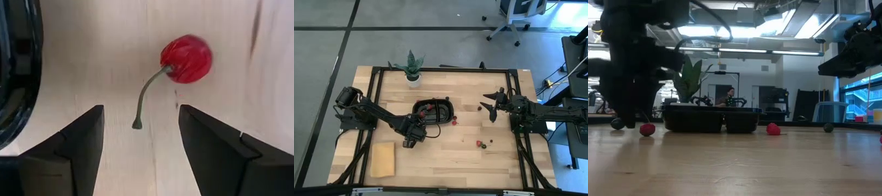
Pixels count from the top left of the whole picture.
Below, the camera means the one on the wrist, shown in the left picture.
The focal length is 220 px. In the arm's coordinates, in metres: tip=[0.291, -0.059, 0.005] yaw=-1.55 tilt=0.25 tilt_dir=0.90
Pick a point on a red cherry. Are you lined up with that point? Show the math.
Red cherry: at (187, 59)
Spot straight below the gripper: (139, 109)
Error right in the image: about 0.023 m
Error up in the image: about 0.030 m
Image right, in the arm's axes = (cos(yaw), sin(yaw)) = (cos(-1.55), sin(-1.55)) = (0.021, -1.000)
Image up, in the arm's axes = (-sin(yaw), cos(yaw)) = (1.000, 0.021)
Move = error right * image right + error up * image up = 0.023 * (0.021, -1.000) + 0.030 * (1.000, 0.021) = (0.030, -0.022) m
Goal = tip + move = (0.291, -0.059) + (0.030, -0.022) = (0.321, -0.081) m
Length of the move = sqrt(0.030^2 + (-0.022)^2) = 0.037 m
Lined up (within 0.02 m)? 0.037 >= 0.02, so no
